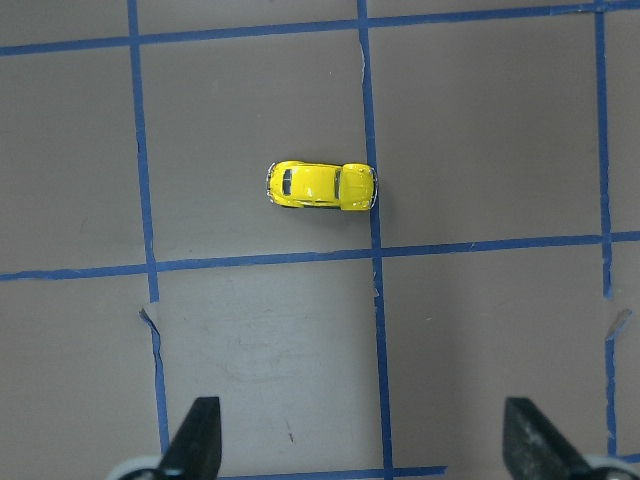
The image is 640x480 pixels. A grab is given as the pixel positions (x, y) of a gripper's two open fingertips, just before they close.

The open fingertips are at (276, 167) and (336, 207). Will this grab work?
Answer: No

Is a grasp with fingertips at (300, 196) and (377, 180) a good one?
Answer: No

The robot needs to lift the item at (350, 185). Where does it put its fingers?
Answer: [[321, 218], [323, 158]]

